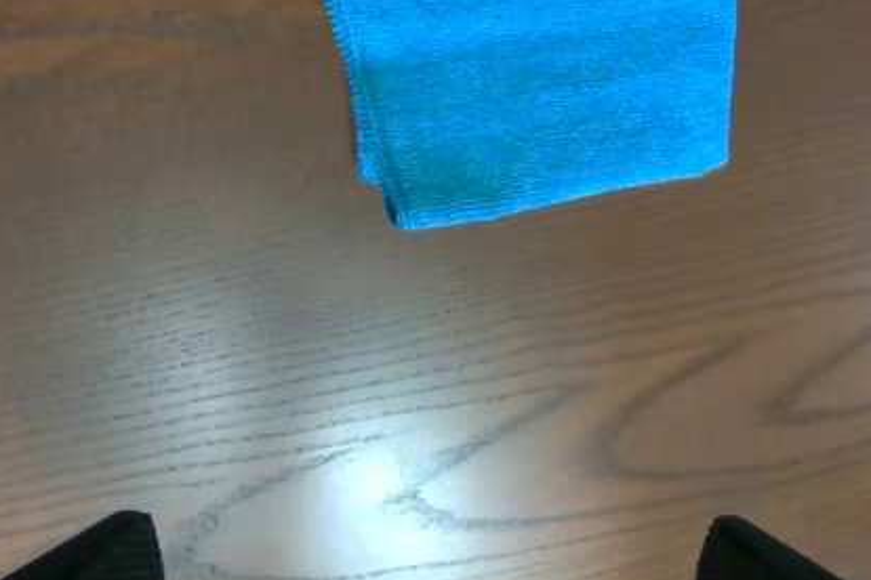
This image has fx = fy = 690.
(1) Going 90mm along the direction the fingers point: short of the sky-blue cloth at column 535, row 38 still? Answer yes or no.
Solution: yes
(2) The gripper should point straight at the sky-blue cloth. How far must it move in each in-plane direction?
Solution: 43mm right, then 50mm up
